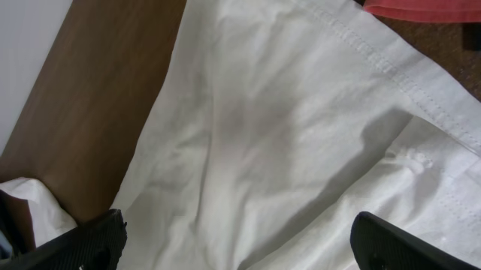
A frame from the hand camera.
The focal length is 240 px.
The red garment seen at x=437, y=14 is positioned to the gripper's right.
The remaining forward travel before the fingers are even with the red garment is 7.1 cm.
